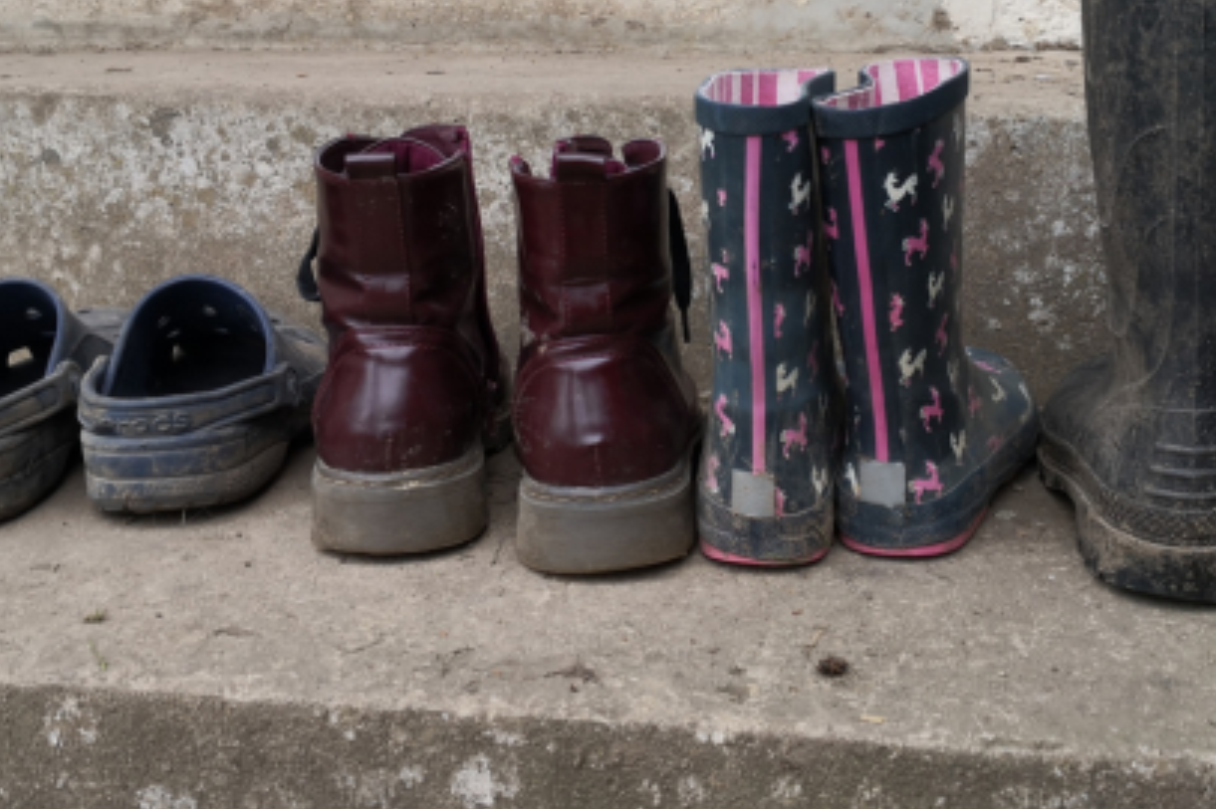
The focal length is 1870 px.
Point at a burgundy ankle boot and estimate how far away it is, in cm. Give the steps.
Position in the image: (602, 362)
Edges: (599, 138), (608, 568)
Span in the image = √((608 - 599)² + (568 - 138)²) = 430 px
Actual span ≈ 19.4 cm
Depth = focal length · actual span / span in the image = 1870 · 19.4 / 430 = 84.4 cm
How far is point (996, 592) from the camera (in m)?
0.83
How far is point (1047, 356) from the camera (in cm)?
105.5
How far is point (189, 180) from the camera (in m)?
1.10
